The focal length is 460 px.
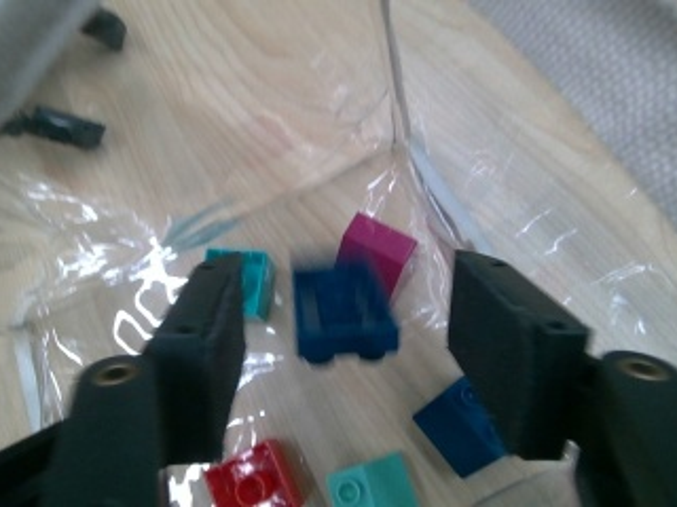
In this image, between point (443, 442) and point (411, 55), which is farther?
point (411, 55)

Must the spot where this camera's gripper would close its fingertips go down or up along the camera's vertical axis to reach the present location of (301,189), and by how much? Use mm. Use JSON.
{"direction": "up", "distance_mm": 43}

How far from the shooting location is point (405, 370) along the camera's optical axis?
0.725ft

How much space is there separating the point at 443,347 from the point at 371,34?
19.9 cm

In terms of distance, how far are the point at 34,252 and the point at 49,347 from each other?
6.1cm

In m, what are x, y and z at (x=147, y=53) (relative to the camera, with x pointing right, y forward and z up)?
(-0.133, 0.309, 0.139)

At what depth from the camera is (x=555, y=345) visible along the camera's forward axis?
72mm

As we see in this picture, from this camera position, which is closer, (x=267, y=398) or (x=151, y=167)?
(x=267, y=398)

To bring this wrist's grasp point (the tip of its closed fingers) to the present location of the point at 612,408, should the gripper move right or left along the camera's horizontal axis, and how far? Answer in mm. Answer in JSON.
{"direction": "right", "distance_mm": 35}

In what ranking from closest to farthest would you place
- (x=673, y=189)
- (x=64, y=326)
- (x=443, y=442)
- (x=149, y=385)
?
1. (x=149, y=385)
2. (x=673, y=189)
3. (x=443, y=442)
4. (x=64, y=326)

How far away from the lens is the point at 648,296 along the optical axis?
0.223 m

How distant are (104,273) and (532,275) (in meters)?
0.229

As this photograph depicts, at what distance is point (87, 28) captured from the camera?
0.968 feet

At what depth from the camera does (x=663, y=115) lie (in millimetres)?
96

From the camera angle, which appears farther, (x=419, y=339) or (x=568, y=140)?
(x=568, y=140)

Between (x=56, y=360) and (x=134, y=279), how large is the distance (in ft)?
0.194

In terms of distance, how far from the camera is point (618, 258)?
230 mm

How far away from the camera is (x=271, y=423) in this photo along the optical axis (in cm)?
21.8

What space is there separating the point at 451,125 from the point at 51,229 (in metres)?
0.245

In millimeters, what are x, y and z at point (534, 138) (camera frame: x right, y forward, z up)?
(106, 257, 63)

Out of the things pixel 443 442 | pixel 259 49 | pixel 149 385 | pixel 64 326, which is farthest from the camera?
pixel 259 49

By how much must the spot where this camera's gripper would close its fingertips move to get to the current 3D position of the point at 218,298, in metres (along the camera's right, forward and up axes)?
(-0.023, -0.030, -0.002)

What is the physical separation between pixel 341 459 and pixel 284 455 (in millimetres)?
27

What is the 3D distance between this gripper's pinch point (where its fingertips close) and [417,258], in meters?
0.132

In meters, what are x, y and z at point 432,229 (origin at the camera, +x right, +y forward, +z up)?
(0.049, 0.244, 0.013)

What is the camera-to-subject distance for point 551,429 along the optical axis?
0.249ft

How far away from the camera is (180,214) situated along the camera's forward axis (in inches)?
10.31
